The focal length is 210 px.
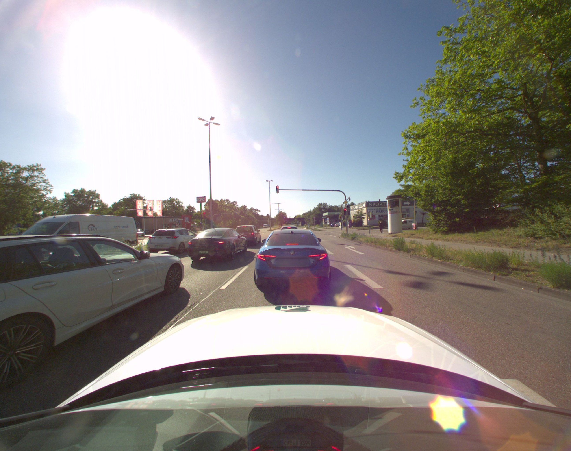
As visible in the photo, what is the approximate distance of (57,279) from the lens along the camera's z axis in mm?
2542

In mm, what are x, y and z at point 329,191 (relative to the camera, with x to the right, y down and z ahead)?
(4582, -3808, 24801)

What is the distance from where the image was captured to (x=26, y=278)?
7.54 ft

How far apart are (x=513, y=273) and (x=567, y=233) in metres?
6.25

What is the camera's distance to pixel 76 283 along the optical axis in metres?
2.73

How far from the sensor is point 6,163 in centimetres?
1942

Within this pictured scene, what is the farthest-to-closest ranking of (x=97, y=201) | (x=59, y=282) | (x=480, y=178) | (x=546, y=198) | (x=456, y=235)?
(x=97, y=201) > (x=456, y=235) > (x=480, y=178) > (x=546, y=198) > (x=59, y=282)

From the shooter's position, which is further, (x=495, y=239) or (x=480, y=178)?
(x=480, y=178)

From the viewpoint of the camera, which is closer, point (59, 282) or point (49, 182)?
point (59, 282)

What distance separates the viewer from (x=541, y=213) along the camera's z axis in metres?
9.39

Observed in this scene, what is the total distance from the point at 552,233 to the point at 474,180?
5.76 m

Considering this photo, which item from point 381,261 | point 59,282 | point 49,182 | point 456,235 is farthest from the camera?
point 49,182

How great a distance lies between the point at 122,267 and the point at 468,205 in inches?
678

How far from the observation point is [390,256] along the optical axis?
1012cm

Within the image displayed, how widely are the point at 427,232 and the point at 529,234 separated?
7385 mm

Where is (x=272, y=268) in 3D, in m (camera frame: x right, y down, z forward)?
(-0.36, 0.95, 4.62)

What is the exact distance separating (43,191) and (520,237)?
38554mm

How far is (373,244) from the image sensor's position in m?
14.6

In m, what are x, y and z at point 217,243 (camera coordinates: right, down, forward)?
(-2.96, 0.80, 8.80)

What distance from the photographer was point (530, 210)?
1010 centimetres

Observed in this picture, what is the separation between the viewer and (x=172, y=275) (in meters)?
4.95

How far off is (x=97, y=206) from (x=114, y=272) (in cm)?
10077

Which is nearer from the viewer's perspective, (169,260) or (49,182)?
(169,260)
